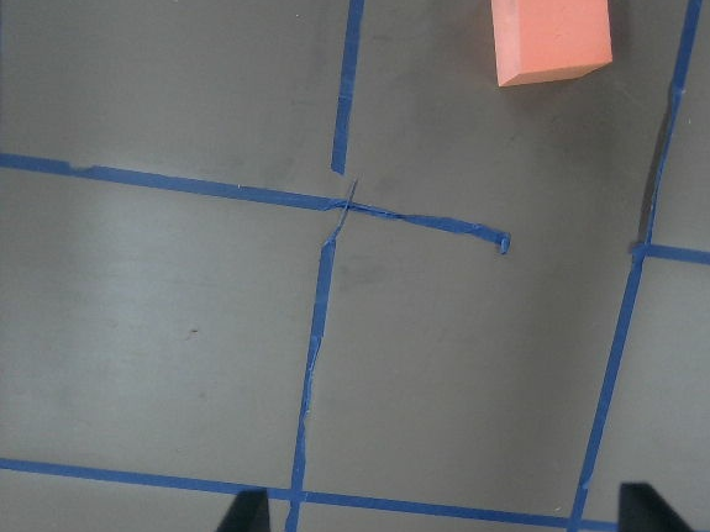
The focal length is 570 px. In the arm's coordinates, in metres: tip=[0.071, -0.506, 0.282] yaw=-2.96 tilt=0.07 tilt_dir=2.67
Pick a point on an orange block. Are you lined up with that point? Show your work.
Orange block: at (550, 37)
Going straight down, the gripper lands at: (394, 314)
Offset right in the image ≈ 0.096 m
Offset up in the image ≈ 0.182 m
Image right, in the arm's axes = (cos(yaw), sin(yaw)) = (cos(-2.96), sin(-2.96)) = (-0.984, -0.181)
Image up, in the arm's axes = (-sin(yaw), cos(yaw)) = (0.181, -0.984)
Move = offset right × image right + offset up × image up = 0.096 × (-0.984, -0.181) + 0.182 × (0.181, -0.984) = (-0.062, -0.196) m
Target = tip + move = (0.071, -0.506) + (-0.062, -0.196) = (0.009, -0.702) m
Distance to move = √((-0.062)² + (-0.196)²) = 0.206 m
Lined up (within 0.02 m)? 0.206 ≥ 0.02, so no
